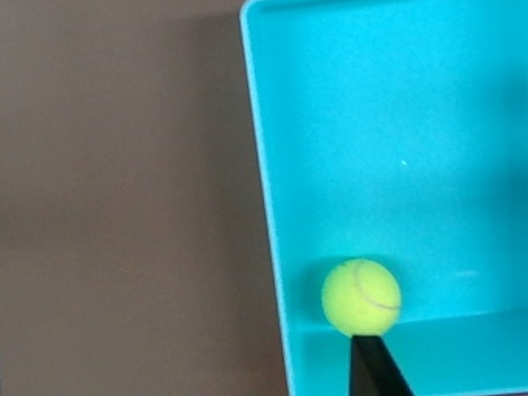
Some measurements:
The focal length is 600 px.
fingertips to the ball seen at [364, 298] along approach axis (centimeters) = 31.5
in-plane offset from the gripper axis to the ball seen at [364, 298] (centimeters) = 13.3 to the right, then 11.6 down
